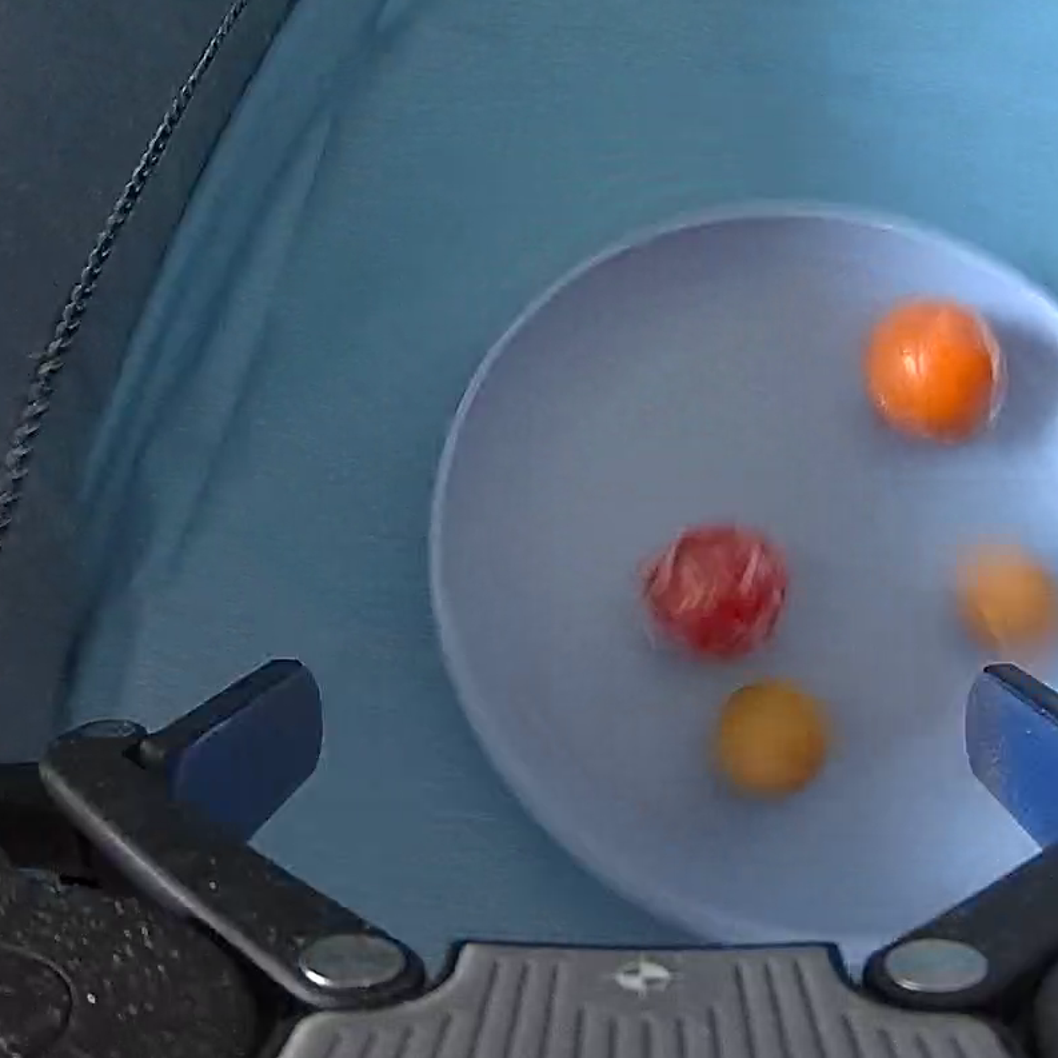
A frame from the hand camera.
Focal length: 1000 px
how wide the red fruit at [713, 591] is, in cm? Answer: roughly 3.2 centimetres
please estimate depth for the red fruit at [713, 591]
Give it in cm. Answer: roughly 21.6 centimetres
